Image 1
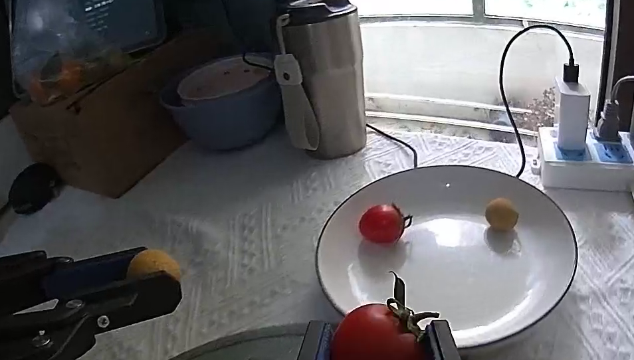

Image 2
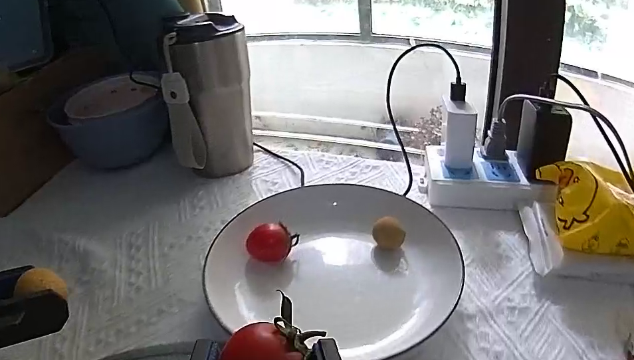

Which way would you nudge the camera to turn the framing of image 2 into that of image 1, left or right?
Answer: left
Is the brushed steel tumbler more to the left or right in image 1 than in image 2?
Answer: right
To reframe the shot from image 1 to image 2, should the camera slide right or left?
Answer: right
